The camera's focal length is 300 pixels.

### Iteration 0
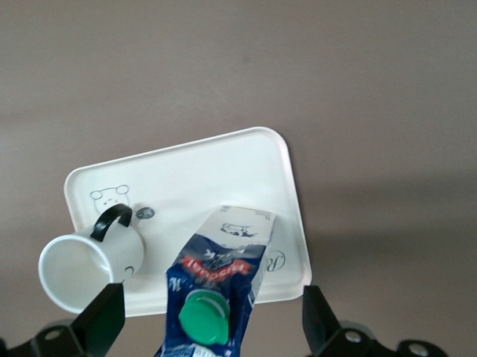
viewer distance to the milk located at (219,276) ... 22.2 cm
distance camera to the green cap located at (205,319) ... 19.1 cm
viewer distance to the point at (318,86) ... 34.9 cm
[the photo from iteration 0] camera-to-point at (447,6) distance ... 31.6 cm

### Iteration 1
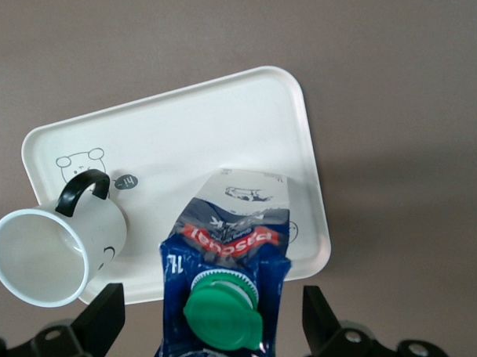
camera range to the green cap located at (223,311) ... 12.5 cm

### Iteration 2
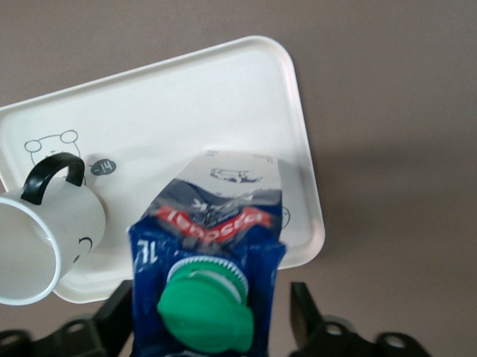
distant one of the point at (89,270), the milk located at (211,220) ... The point at (89,270)
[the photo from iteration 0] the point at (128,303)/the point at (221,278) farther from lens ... The point at (128,303)

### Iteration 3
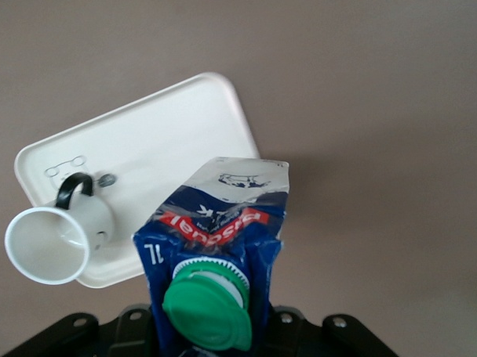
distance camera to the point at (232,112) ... 38.9 cm
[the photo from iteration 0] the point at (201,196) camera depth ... 39.0 cm

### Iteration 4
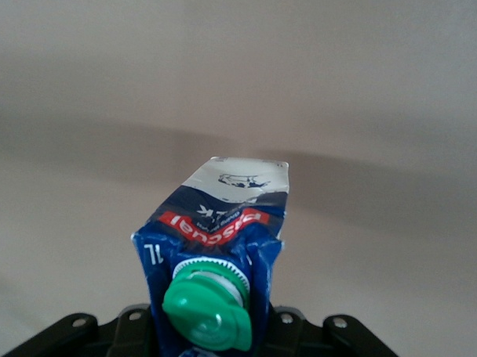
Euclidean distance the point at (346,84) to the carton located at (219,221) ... 29.5 cm

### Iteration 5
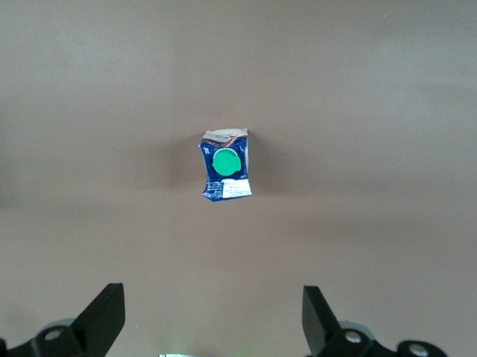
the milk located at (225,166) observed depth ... 37.5 cm
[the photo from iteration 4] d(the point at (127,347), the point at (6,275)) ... 65.5 cm
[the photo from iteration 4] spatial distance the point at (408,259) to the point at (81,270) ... 56.2 cm
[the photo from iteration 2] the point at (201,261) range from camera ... 11.0 cm
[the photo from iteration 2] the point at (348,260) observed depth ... 31.0 cm
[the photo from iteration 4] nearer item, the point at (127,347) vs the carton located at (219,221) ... The point at (127,347)
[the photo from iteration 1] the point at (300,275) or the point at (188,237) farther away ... The point at (300,275)
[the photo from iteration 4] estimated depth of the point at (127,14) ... 36.6 cm
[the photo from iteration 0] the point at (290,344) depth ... 39.9 cm
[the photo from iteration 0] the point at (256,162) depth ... 37.1 cm
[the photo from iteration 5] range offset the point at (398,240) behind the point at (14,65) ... 8.5 cm
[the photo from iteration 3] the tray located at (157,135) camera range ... 39.7 cm
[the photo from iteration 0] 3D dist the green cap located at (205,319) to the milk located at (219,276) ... 3.7 cm
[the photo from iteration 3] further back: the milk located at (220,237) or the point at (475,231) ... The point at (475,231)
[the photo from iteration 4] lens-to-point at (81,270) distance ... 55.4 cm
